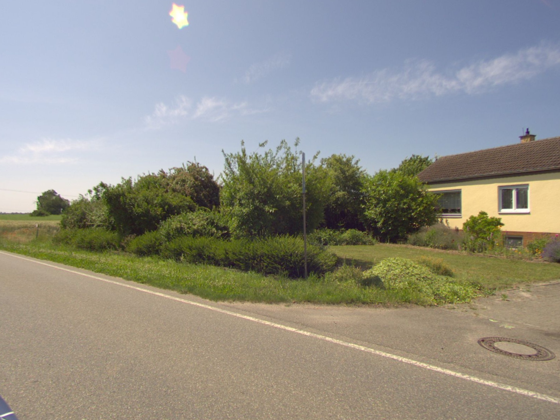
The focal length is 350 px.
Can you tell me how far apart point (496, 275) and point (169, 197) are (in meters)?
11.6

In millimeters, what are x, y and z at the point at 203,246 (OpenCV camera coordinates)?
(-2177, 1008, 9935)

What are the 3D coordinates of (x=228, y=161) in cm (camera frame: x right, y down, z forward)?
(-158, -143, 1068)

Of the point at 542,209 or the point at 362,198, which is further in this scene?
the point at 362,198

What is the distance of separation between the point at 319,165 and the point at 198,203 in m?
8.38

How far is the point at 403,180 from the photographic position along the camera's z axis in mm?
19812

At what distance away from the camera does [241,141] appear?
9.40 metres

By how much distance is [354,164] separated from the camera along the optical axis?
84.4ft

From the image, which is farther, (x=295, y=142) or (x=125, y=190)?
(x=125, y=190)

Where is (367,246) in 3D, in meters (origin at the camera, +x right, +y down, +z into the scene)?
(4.30, 1.76, 17.78)

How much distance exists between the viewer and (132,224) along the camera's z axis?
14.1 metres

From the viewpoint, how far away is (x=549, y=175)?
17.0 meters

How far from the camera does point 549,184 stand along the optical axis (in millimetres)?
17000

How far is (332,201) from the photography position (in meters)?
10.5

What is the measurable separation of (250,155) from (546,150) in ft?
54.9

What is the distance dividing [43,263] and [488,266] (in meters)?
14.0

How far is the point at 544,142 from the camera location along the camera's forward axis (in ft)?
64.9

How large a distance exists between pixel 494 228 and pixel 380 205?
18.8 ft

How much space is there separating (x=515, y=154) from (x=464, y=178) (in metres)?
2.86

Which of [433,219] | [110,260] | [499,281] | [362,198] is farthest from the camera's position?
[362,198]

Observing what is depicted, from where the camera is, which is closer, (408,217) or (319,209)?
(319,209)

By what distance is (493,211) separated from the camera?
19.2m

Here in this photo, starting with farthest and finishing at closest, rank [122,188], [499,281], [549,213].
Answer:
1. [549,213]
2. [122,188]
3. [499,281]
